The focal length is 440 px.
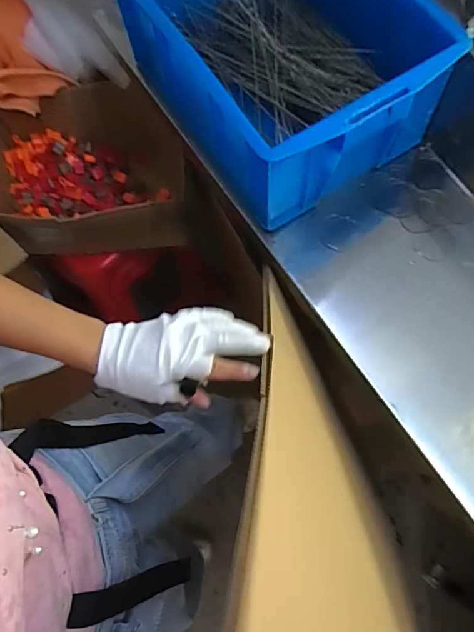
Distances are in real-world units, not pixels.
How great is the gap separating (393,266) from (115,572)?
546 mm

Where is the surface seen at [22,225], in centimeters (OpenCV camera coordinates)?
(-40.5, -14.7, 93.2)

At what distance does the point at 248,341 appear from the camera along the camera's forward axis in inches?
17.21

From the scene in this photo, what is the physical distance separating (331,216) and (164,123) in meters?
0.510

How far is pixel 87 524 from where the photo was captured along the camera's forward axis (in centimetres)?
39.1

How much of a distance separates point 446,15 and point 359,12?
14.1 cm

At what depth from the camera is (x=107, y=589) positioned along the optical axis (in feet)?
1.209

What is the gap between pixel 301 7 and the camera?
794mm

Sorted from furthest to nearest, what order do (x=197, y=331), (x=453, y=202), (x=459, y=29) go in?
(x=453, y=202) > (x=459, y=29) > (x=197, y=331)

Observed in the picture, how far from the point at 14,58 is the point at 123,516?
2.953 feet

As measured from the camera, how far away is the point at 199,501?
1.257 meters

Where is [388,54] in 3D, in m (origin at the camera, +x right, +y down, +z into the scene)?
(0.214, -0.339, 0.704)

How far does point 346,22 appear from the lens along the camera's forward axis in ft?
2.516

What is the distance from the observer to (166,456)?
62.4 centimetres

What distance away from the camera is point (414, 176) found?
72.2cm

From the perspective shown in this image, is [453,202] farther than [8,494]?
Yes

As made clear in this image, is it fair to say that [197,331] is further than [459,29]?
No

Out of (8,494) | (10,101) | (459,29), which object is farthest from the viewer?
(10,101)

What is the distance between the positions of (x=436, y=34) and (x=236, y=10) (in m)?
0.271

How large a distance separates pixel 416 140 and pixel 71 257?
2.324ft

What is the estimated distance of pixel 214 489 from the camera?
4.171ft

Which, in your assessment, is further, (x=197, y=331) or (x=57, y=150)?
(x=57, y=150)

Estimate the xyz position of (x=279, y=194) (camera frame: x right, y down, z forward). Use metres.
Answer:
(0.059, -0.144, 0.634)
